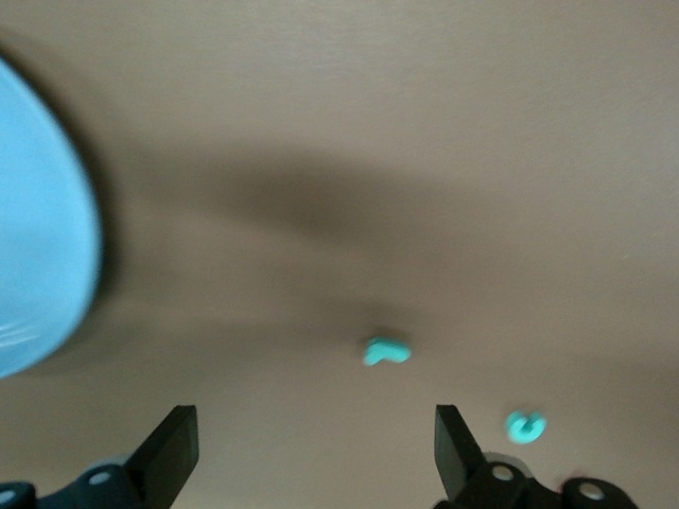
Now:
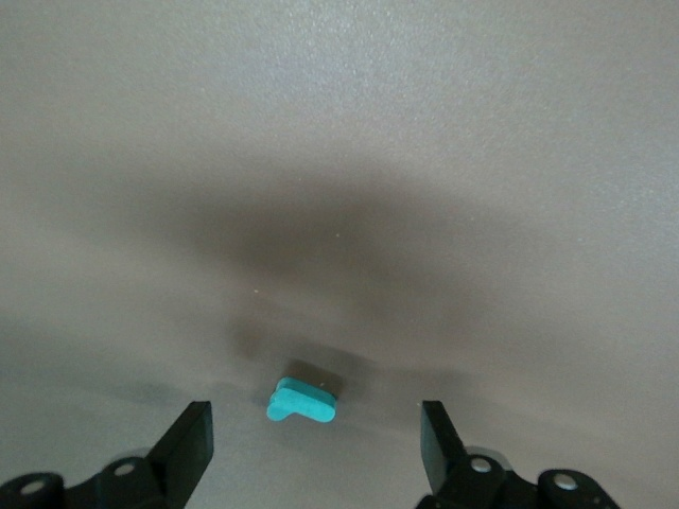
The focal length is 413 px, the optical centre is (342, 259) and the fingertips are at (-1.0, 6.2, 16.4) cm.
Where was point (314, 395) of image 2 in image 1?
[394, 344]
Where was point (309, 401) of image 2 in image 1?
[392, 349]
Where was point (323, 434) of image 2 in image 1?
[402, 370]
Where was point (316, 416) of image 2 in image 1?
[398, 358]
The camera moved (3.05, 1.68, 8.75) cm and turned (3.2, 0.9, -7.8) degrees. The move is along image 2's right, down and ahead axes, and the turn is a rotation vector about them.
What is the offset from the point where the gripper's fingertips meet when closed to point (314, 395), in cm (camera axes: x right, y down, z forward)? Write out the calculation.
In image 1: (394, 344)
Lens distortion: small
Corrected for the turn = (394, 344) rotated by (-3.2, -0.9, 7.8) degrees = (374, 374)
Disparity in x = 374 - 314 = 60 px
Pixels from centre = 374 - 342 = 32 px
Depth = (focal length * move right - pixels from centre * move ahead) / disparity = (413 * 3.05 - 32 * 8.75) / 60 = (1259.65 - 280) / 60 = 979.65 / 60 = 16.3 cm
Right of the camera = (x - centre x) * depth / focal length = (314 - 342) * 16.3 / 413 = -1.1 cm
Down from the camera = (y - centre y) * depth / focal length = (395 - 259) * 16.3 / 413 = 5.4 cm
Offset = (right, down, depth) - fingertips = (-1.1, 5.4, 16.3) - (-1.0, 6.2, 16.4) = (-0.1, -0.8, -0.1) cm
If I closed now, would that point be between the fingertips? yes
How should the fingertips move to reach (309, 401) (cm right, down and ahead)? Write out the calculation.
In image 1: (392, 349)
Lens distortion: small
Corrected for the turn = (392, 349) rotated by (-3.2, -0.9, 7.8) degrees = (372, 379)
Disparity in x = 372 - 309 = 63 px
Pixels from centre = 372 - 342 = 30 px
Depth = (focal length * move right - pixels from centre * move ahead) / disparity = (413 * 3.05 - 30 * 8.75) / 63 = (1259.65 - 262.5) / 63 = 997.15 / 63 = 15.8 cm
Right of the camera = (x - centre x) * depth / focal length = (309 - 342) * 15.8 / 413 = -1.3 cm
Down from the camera = (y - centre y) * depth / focal length = (401 - 259) * 15.8 / 413 = 5.4 cm
Offset = (right, down, depth) - fingertips = (-1.3, 5.4, 15.8) - (-1.0, 6.2, 16.4) = (-0.3, -0.8, -0.6) cm
If I closed now, would that point be between the fingertips? yes
